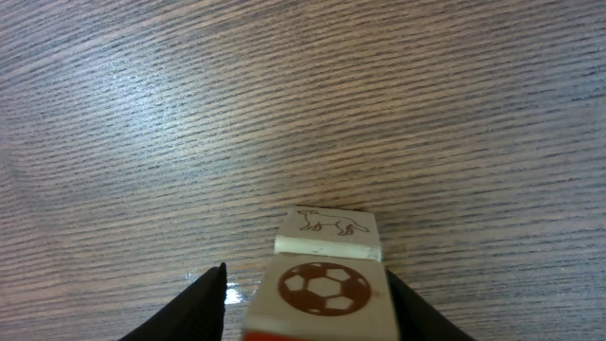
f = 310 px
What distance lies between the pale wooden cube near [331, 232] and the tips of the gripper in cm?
1.9 centimeters.
